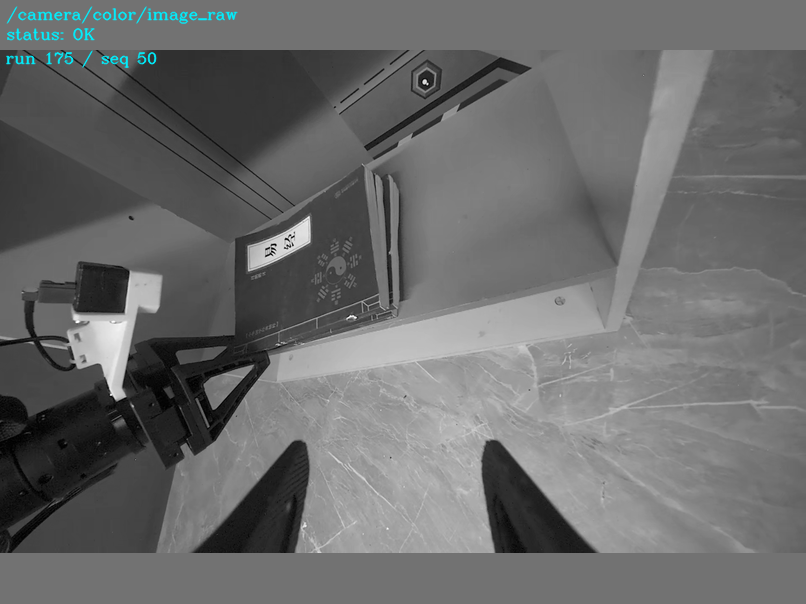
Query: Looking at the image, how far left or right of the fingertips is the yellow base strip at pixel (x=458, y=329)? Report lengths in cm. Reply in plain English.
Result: 8.5 centimeters right, roughly.
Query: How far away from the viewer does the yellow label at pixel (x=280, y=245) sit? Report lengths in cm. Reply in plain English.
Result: Estimated at 30.4 centimeters.
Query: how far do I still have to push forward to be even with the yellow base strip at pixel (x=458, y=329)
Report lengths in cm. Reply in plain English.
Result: Around 23.6 centimeters to go.
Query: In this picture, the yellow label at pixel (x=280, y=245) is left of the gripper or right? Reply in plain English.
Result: My answer: left.
